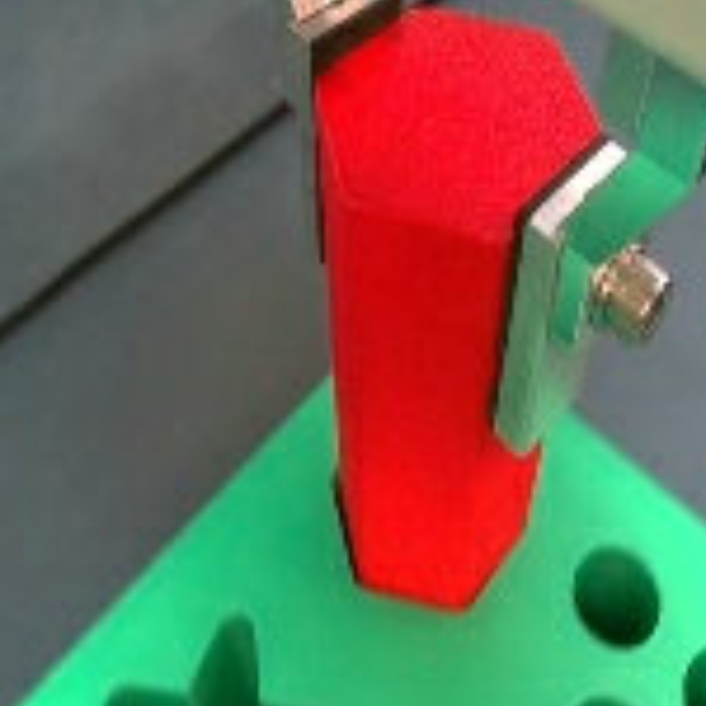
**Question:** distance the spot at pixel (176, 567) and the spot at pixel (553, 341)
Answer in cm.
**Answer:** Around 11.4 cm.

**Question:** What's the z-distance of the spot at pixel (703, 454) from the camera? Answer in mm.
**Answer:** Around 253 mm.

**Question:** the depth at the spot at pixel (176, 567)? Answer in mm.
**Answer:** Around 187 mm.

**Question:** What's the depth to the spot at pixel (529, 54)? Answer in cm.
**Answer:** Around 13.5 cm.

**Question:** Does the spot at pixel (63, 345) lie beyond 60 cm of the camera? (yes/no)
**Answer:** No.

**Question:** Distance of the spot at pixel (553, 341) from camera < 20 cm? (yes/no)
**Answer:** Yes.

